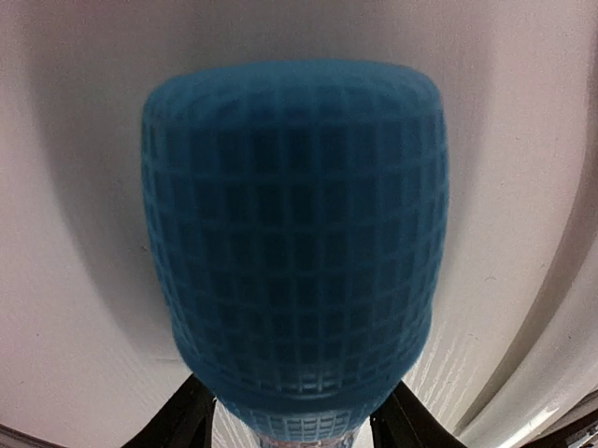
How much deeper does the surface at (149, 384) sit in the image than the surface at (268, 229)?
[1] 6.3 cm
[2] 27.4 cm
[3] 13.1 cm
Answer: [1] 6.3 cm
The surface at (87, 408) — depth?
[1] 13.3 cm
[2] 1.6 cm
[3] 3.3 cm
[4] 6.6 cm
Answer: [1] 13.3 cm
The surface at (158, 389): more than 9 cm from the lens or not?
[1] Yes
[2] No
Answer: [1] Yes
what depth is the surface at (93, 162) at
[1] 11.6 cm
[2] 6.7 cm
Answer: [2] 6.7 cm
